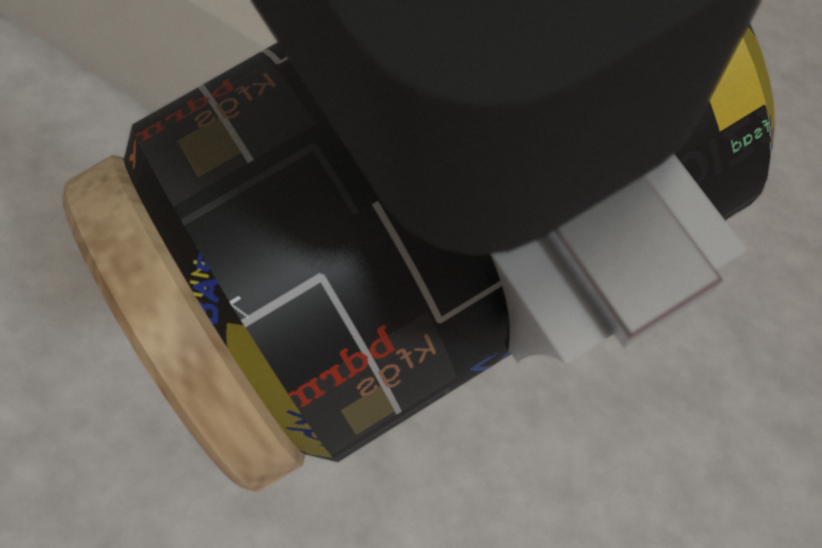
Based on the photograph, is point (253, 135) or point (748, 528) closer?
point (253, 135)

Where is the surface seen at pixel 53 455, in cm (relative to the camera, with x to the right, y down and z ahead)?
(-47.5, 24.2, 135.4)

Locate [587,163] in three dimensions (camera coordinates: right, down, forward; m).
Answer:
(0.019, -0.012, 0.109)

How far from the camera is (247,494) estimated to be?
1380 millimetres

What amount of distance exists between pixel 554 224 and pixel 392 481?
1353 millimetres

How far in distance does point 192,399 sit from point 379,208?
0.165ft

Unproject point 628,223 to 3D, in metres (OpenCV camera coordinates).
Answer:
(0.027, -0.006, 0.126)

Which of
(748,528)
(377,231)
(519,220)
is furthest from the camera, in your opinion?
(748,528)

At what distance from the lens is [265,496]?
1385 mm

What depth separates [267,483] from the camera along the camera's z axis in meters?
0.218

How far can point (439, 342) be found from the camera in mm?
203

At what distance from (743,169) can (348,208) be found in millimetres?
86

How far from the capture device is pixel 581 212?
0.413 ft

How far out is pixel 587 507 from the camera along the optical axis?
148.7cm

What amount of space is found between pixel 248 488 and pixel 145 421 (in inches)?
49.53

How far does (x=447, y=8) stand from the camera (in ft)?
0.289

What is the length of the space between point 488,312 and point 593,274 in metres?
0.081

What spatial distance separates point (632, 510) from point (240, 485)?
4.497ft

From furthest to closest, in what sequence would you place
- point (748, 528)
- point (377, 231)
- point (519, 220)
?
point (748, 528)
point (377, 231)
point (519, 220)

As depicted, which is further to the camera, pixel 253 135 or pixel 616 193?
pixel 253 135

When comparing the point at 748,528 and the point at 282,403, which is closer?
the point at 282,403

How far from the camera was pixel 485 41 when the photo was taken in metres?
0.087

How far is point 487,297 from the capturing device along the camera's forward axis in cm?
20.2
